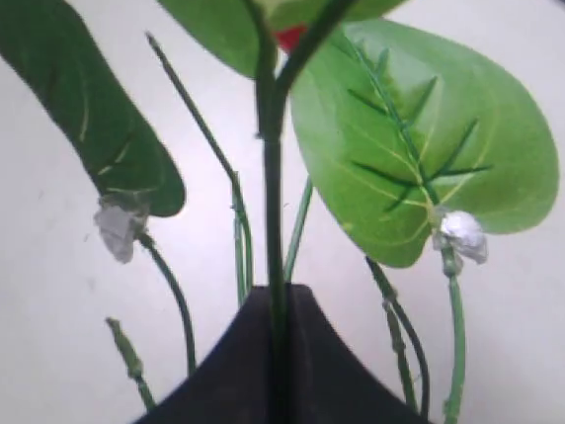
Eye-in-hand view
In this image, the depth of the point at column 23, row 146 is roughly 14in.
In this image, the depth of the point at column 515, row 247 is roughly 13in.
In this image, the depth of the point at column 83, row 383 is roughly 11in.
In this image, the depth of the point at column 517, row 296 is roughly 12in.
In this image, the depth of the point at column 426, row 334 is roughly 12in.
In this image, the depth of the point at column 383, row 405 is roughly 3in.
